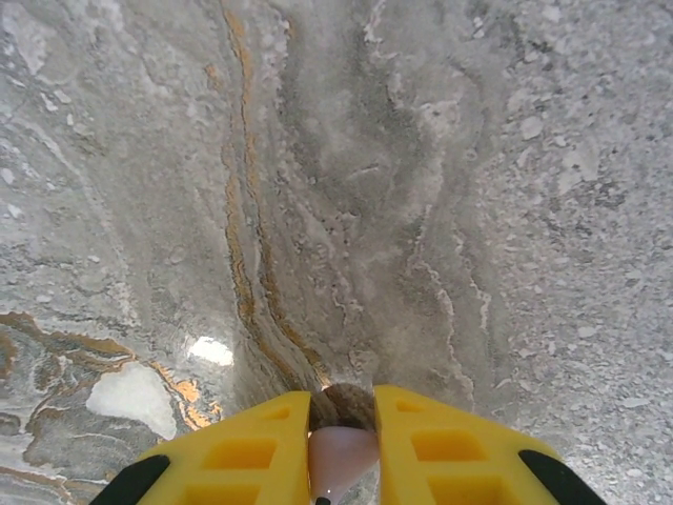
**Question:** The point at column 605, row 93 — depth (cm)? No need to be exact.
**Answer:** 7 cm.

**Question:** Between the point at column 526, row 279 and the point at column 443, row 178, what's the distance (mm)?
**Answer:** 28 mm.

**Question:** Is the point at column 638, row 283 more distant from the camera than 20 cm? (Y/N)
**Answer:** N.

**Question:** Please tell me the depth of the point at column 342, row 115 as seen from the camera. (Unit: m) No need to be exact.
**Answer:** 0.08 m.

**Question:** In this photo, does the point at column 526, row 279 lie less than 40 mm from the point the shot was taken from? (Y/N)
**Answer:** N.

